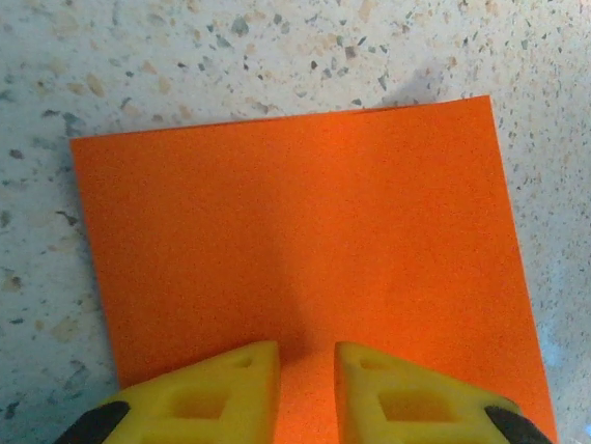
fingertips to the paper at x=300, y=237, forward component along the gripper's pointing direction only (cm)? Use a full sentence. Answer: In the gripper's forward direction, the gap from the tips to the paper at x=300, y=237 measures 1.2 cm.
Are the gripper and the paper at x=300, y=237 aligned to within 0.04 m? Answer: yes
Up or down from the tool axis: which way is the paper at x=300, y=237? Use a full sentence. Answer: To aim directly at the paper at x=300, y=237, the end effector must shift, in its own frame, up.
